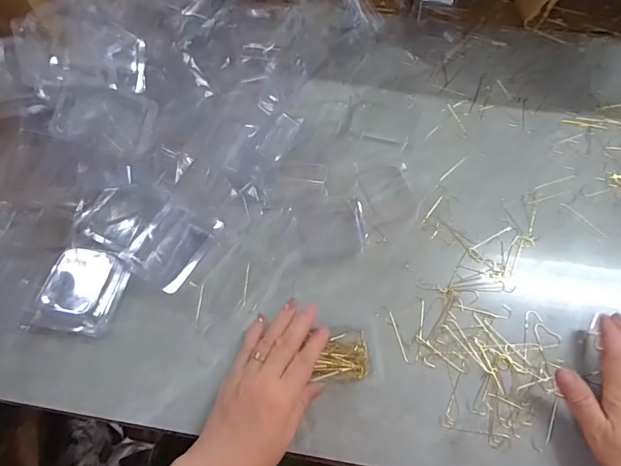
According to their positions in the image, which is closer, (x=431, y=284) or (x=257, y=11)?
(x=431, y=284)

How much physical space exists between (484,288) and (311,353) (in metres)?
0.196

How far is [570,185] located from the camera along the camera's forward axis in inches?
19.06

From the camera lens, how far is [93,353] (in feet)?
1.371

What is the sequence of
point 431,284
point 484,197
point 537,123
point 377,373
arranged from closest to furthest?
point 377,373
point 431,284
point 484,197
point 537,123

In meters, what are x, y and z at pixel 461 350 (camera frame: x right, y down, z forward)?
(0.147, 0.114, 0.399)

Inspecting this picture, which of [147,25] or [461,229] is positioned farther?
[147,25]

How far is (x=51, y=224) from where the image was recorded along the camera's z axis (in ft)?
1.650

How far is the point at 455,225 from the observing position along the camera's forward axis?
465 millimetres

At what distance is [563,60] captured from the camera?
58.4 centimetres

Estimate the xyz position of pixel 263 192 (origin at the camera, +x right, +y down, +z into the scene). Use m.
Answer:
(-0.054, -0.047, 0.493)

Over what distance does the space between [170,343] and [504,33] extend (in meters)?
0.610

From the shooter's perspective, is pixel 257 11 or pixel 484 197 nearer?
pixel 484 197

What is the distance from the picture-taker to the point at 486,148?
0.513m

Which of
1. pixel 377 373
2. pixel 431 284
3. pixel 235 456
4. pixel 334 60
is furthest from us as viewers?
pixel 334 60

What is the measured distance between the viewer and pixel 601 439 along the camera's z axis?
324mm

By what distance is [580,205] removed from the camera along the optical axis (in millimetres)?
471

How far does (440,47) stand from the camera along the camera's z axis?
0.598 m

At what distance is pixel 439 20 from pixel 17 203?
60.2cm

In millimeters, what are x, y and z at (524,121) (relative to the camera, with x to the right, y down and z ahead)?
(276, -144, 536)

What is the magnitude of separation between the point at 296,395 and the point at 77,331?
23.4 centimetres

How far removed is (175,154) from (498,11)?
52.0 cm

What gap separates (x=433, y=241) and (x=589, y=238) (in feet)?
0.572
